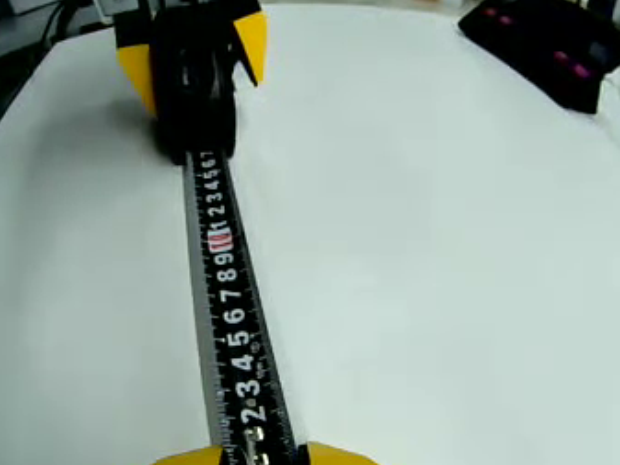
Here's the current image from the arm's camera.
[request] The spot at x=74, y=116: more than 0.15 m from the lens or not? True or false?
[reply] true
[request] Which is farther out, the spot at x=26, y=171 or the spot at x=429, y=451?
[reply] spot at x=26, y=171
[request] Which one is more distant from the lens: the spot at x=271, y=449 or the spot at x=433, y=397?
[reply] spot at x=433, y=397
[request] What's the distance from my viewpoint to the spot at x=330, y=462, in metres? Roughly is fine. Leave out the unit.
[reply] 0.09
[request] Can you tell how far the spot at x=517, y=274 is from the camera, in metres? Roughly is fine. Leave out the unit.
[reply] 0.18
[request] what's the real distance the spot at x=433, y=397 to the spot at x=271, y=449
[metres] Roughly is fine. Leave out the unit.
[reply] 0.07
